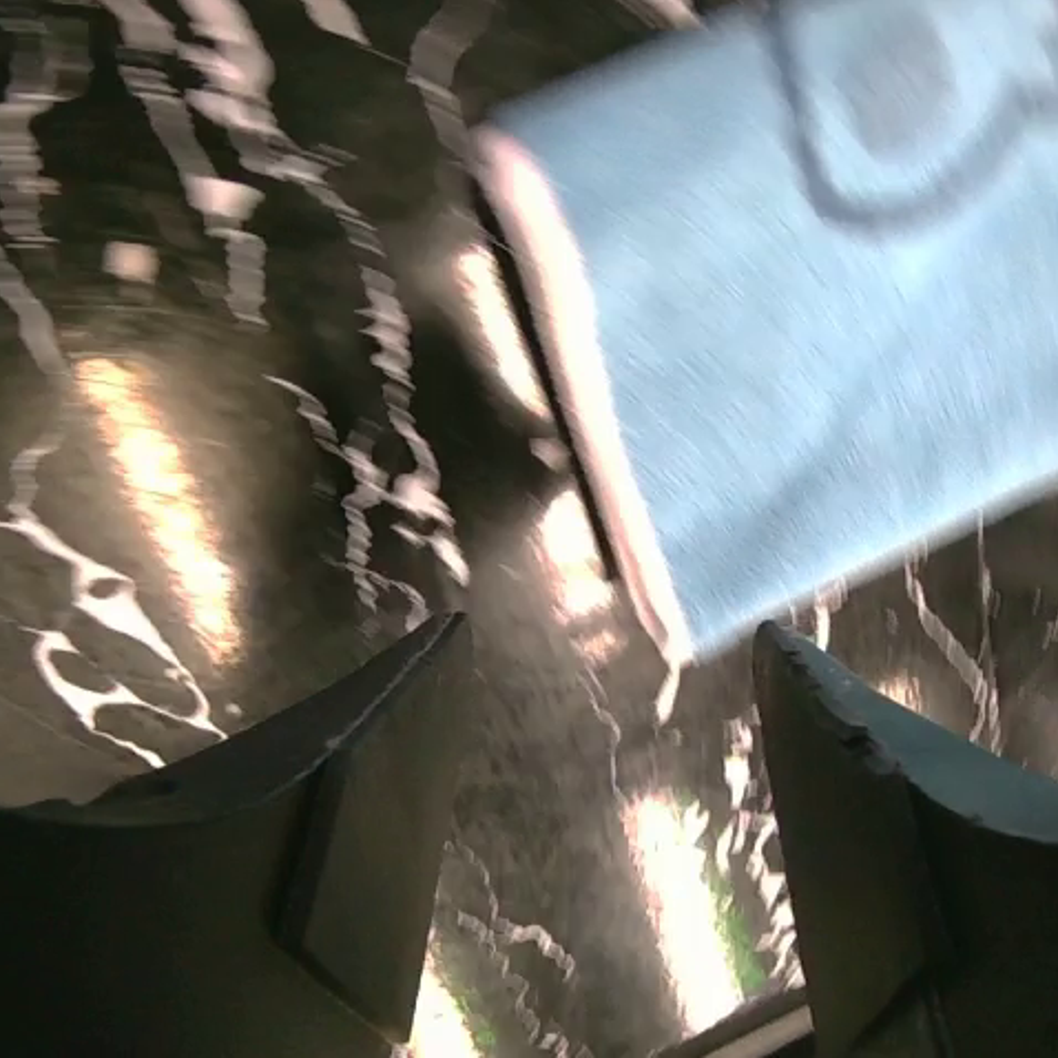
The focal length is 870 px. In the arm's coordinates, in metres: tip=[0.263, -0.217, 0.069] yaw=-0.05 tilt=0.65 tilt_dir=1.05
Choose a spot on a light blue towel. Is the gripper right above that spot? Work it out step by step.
Light blue towel: at (877, 262)
Going straight down, the gripper lands at: (531, 546)
Gap right in the picture ≈ 0.073 m
Gap up in the picture ≈ 0.065 m
Picture right, in the arm's axes = (cos(yaw), sin(yaw)) = (cos(-0.05), sin(-0.05)) = (0.999, -0.050)
Picture up, in the arm's axes = (-sin(yaw), cos(yaw)) = (0.050, 0.999)
Move = gap right * picture right + gap up * picture up = 0.073 * (0.999, -0.050) + 0.065 * (0.050, 0.999) = (0.076, 0.061) m
Target = tip + move = (0.263, -0.217) + (0.076, 0.061) = (0.339, -0.156) m
Length of the move = sqrt(0.076^2 + 0.061^2) = 0.097 m
Lined up (within 0.02 m)? 0.097 >= 0.02, so no
